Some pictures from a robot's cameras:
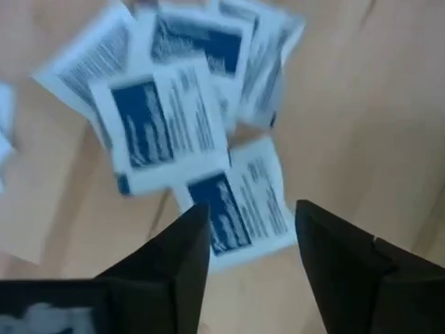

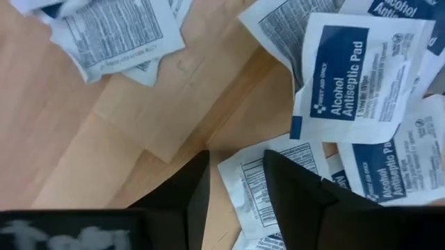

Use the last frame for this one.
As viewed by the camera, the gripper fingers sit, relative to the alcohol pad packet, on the left.
